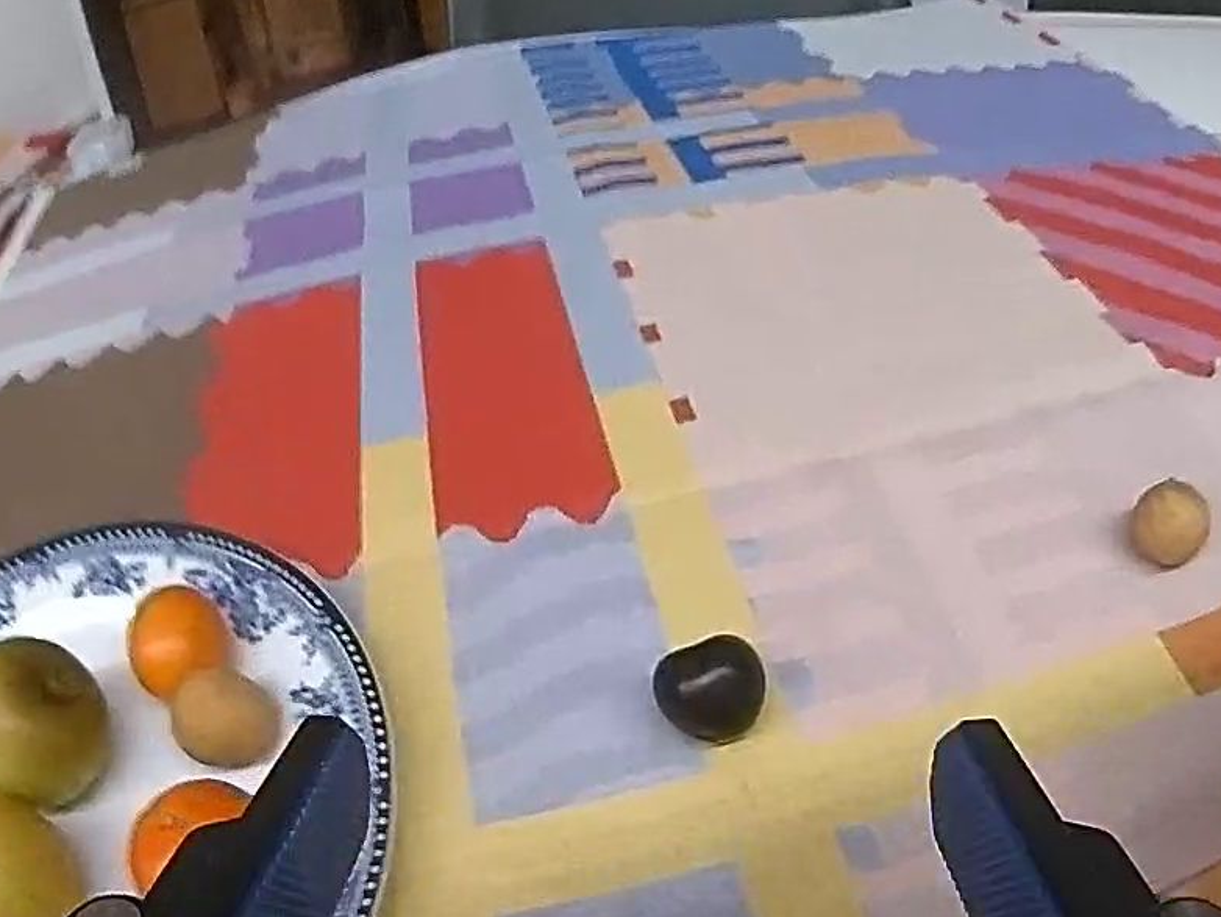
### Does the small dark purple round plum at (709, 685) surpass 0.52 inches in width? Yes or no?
Yes.

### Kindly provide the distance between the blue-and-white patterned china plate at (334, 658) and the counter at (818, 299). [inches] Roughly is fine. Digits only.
9

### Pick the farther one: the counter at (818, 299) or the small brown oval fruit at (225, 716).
counter

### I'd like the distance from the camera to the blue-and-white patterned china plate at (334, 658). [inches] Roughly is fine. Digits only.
10

